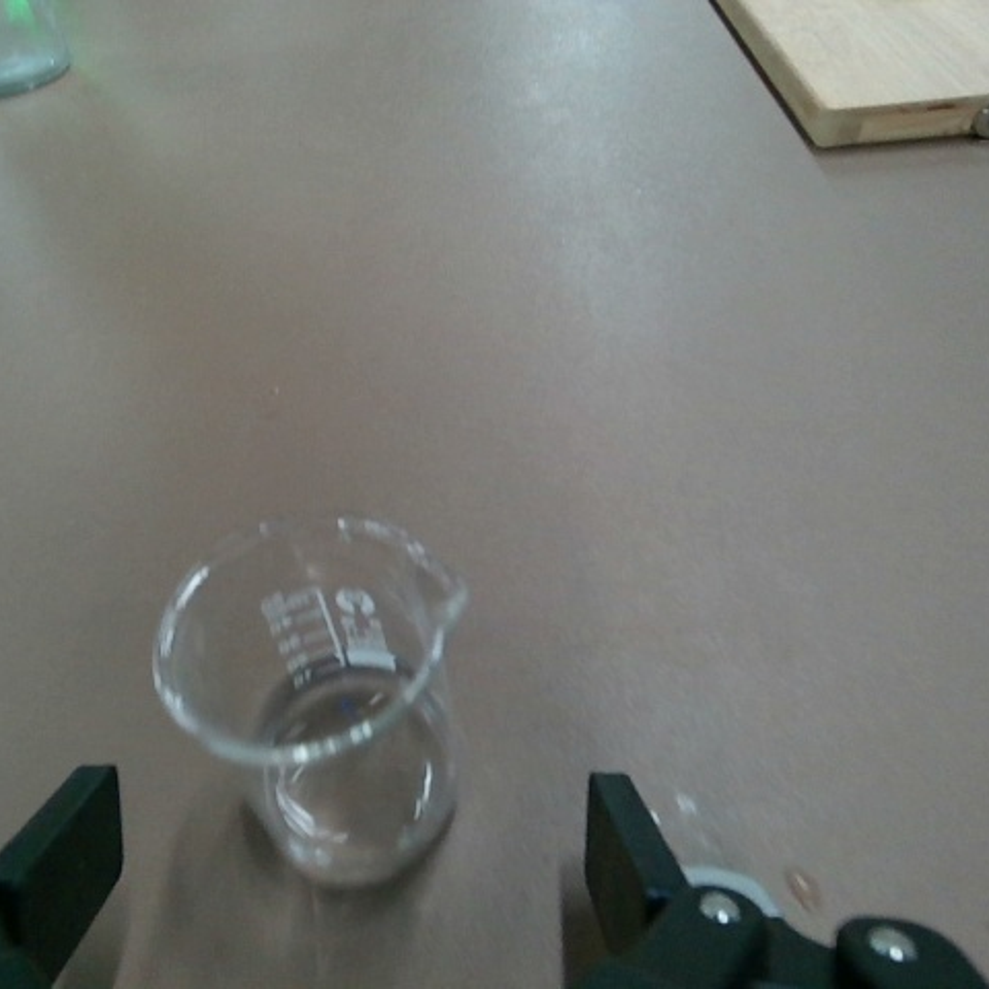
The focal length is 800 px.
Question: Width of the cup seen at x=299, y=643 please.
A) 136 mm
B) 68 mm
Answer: B) 68 mm

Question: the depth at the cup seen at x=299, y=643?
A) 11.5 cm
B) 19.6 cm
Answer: B) 19.6 cm

